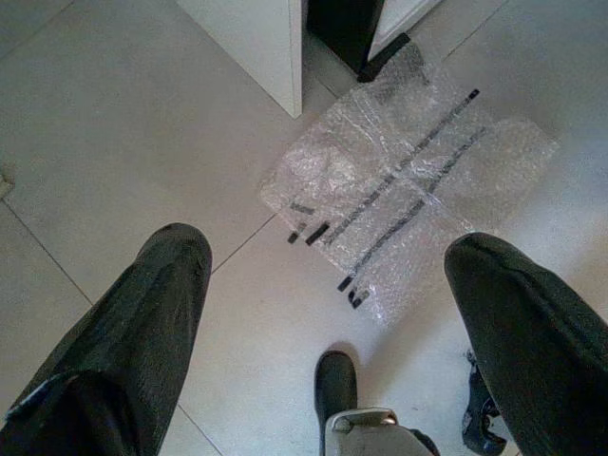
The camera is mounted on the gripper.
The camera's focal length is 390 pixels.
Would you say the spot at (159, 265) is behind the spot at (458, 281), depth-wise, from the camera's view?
no
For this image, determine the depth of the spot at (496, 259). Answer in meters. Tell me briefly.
Roughly 0.083 m from the viewpoint.
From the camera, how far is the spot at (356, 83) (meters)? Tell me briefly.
Looks like 0.704 m.
